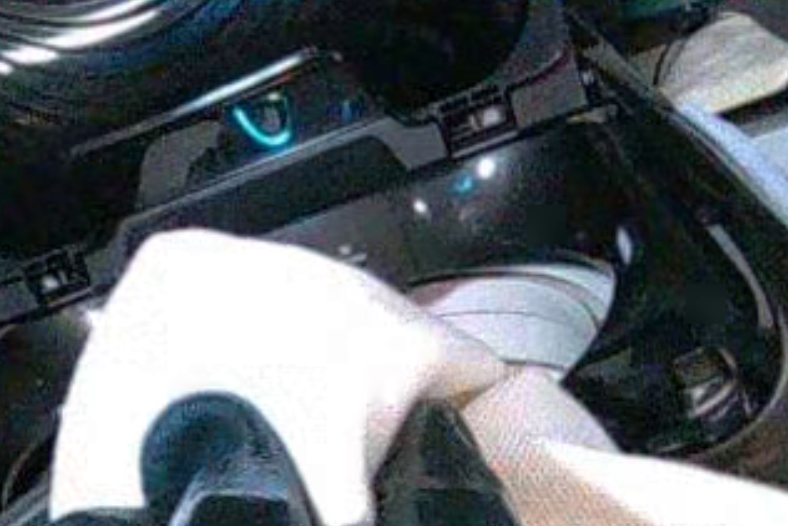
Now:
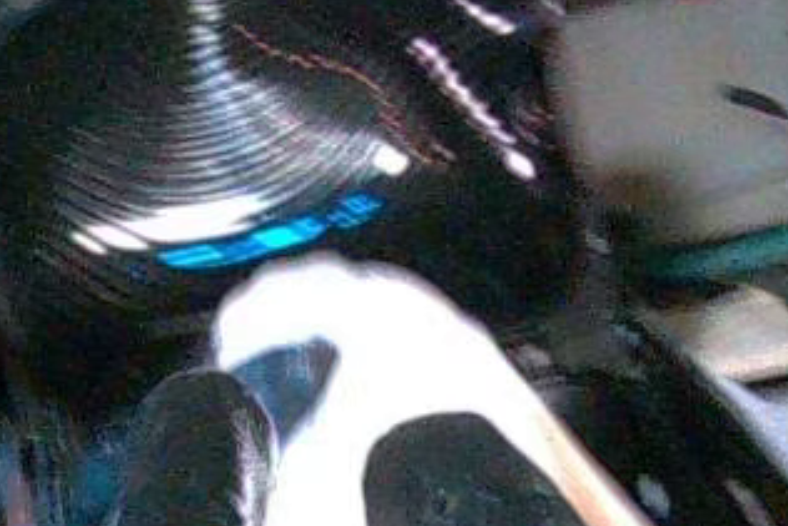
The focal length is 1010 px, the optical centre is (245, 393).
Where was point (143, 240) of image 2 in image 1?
[52, 50]
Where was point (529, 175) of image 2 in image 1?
out of view
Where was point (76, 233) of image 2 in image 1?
out of view
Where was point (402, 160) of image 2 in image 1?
out of view
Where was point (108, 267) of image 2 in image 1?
[22, 89]
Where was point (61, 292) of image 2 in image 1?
out of view
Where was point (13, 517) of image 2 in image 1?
moved
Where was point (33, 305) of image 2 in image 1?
out of view
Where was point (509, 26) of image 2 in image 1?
out of view
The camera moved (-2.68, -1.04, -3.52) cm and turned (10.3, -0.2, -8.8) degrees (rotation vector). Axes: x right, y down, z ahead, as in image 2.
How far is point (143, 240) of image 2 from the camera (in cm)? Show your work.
In image 1: (52, 50)
Lens distortion: small
With the camera's turn undone = (52, 50) rotated by (-10.3, 0.2, 8.8) degrees = (103, 219)
Shift in x = 103 - 143 = -40 px
Pixels from centre = 103 - 245 = -142 px
Depth = (focal length * move right - pixels from centre * move ahead) / shift = (1010 * (-2.68) - (-142) * (-3.52)) / (-40) = (-2706.8 - 499.84) / (-40) = -3206.64 / (-40) = 80.2 cm
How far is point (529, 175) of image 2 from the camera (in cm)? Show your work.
In image 1: out of view, so can't triangulate
Depth ≈ 71.6 cm
